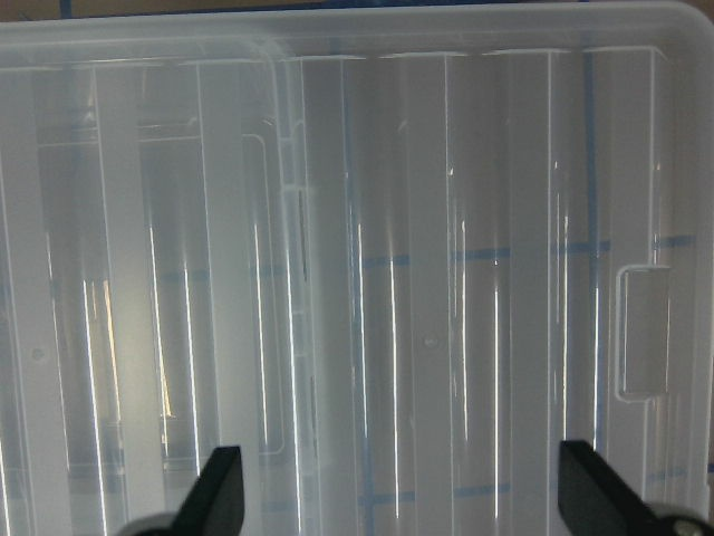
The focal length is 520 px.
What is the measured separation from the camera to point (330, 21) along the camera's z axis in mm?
304

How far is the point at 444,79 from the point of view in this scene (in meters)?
0.312

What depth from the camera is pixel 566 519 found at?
0.466 ft

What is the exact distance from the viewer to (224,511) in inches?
4.98

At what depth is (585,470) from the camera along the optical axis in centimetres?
12.8

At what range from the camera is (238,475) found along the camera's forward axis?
140 millimetres

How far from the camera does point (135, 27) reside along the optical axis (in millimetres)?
301
